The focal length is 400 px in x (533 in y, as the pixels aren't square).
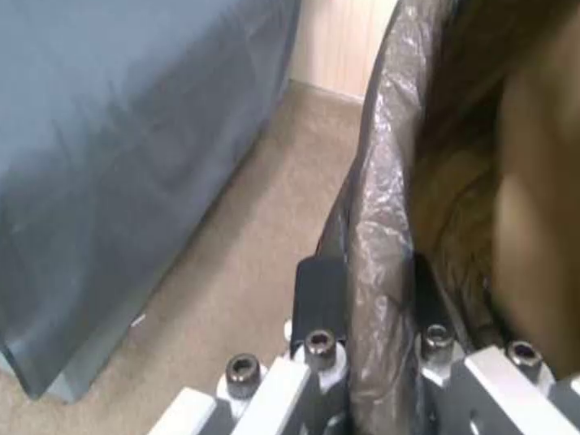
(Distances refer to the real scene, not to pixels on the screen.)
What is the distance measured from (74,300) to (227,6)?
0.37 meters

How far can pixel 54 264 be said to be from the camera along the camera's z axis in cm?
37.5

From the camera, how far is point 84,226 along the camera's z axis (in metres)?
0.40

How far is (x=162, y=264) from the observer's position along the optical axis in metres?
0.53

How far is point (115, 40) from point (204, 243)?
0.993 ft

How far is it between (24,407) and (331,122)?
717mm

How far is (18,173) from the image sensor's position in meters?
0.34

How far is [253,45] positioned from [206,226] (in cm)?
25.1

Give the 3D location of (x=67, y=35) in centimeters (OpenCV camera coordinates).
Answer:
(-25.0, -15.4, 47.8)

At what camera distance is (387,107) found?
12.0cm

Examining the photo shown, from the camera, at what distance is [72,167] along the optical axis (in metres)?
0.38

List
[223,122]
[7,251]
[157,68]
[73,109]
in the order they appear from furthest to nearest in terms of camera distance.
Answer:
[223,122], [157,68], [73,109], [7,251]

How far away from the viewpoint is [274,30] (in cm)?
73.8

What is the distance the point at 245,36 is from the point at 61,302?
396 millimetres

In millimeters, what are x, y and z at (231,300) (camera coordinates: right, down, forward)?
(-89, 99, 638)

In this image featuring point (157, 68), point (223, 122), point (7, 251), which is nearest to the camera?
point (7, 251)

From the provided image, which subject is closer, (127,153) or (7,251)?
(7,251)

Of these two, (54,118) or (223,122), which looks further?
(223,122)

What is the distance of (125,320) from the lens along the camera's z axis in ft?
1.87

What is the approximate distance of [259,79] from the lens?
2.310ft

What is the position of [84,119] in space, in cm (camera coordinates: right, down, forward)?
(-19.3, -6.9, 39.7)

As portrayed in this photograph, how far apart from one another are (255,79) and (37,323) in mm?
433

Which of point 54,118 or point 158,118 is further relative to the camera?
point 158,118
